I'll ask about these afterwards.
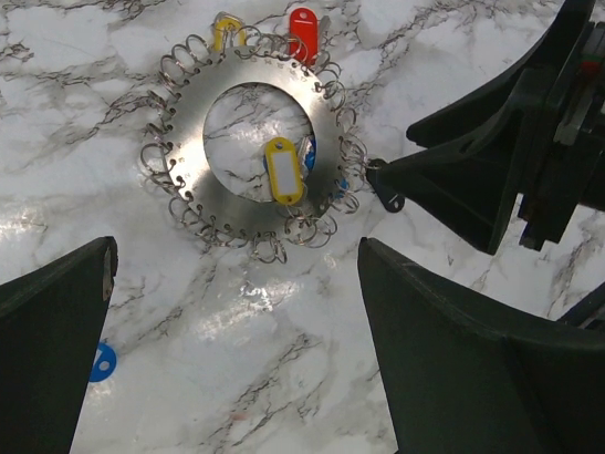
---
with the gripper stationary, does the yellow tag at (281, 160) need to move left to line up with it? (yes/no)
yes
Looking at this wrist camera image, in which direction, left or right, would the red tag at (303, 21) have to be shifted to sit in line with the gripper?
left
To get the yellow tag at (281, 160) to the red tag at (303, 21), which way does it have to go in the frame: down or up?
up
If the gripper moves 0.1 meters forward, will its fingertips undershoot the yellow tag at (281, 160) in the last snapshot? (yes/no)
yes
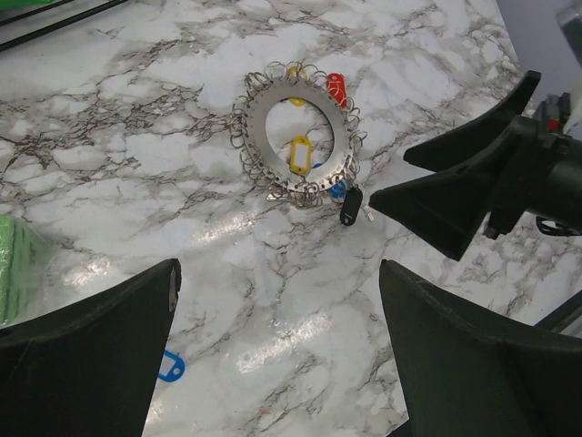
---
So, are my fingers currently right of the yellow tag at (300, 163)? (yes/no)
no
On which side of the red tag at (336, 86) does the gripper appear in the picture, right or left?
left
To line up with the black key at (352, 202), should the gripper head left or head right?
right
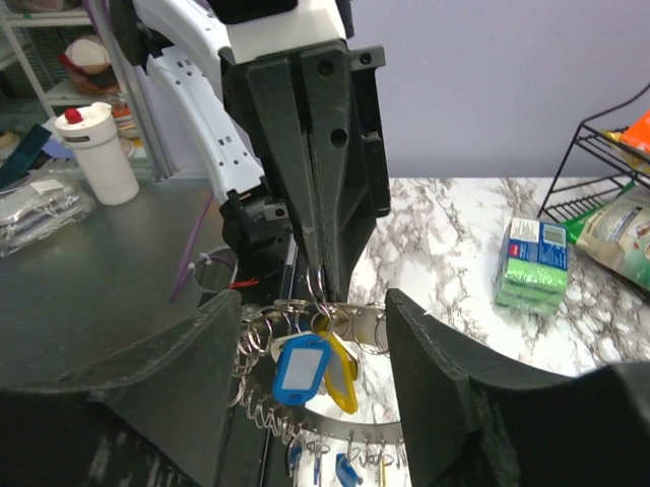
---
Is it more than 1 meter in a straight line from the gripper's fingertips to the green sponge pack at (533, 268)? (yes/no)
no
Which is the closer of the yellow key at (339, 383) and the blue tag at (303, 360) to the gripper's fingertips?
the blue tag
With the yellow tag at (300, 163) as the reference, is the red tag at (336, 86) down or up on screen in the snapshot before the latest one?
up
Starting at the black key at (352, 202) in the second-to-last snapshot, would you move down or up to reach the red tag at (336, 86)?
up
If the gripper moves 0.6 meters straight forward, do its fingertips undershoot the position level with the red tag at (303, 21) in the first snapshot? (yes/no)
no
